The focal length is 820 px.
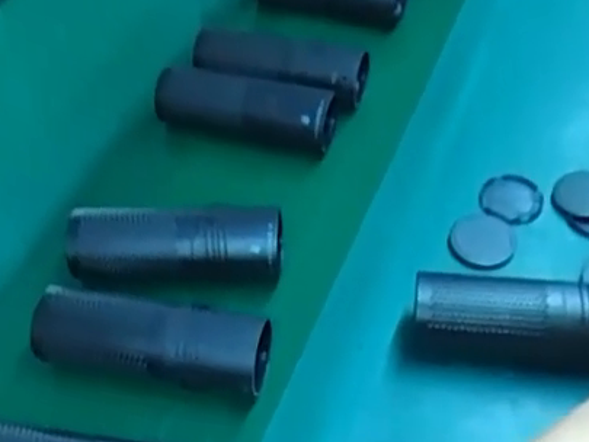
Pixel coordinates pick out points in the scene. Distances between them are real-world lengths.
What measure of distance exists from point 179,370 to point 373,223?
0.738 feet

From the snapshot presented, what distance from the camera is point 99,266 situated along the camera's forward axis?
633 mm

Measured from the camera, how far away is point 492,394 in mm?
551

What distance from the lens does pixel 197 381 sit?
1.859 feet

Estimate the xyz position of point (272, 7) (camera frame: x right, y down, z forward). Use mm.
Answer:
(-24, -236, 909)

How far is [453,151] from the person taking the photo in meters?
0.766

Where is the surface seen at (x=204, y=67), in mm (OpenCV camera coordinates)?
(-85, -144, 770)

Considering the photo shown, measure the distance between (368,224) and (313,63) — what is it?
0.571ft

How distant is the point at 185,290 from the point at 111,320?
89mm

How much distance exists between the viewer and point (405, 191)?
0.724 m

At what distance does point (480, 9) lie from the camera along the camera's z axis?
3.055 ft

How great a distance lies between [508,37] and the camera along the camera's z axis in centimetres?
92.1

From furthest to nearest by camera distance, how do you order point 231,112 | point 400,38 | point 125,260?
point 400,38, point 231,112, point 125,260

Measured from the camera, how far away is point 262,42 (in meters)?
0.793

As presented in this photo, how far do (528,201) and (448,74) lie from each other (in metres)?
0.237

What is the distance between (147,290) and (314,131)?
20.9 centimetres

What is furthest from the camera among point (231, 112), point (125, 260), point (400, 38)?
point (400, 38)

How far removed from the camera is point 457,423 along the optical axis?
54.7cm

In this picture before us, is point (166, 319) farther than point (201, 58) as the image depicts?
No

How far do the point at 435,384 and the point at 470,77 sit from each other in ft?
1.360

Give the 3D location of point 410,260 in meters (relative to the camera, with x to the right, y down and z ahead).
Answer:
(0.095, 0.033, 0.673)

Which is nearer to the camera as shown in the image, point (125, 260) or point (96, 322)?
point (96, 322)
